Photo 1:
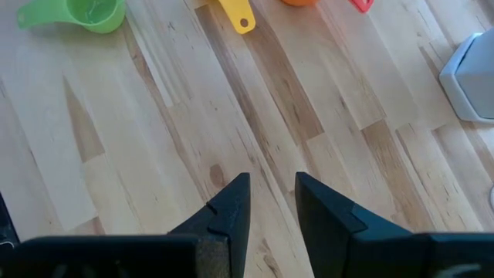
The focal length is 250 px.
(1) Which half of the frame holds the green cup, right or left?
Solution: left
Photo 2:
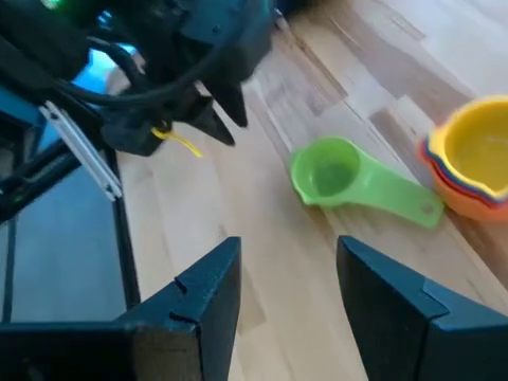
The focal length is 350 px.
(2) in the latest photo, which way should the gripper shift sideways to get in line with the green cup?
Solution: right
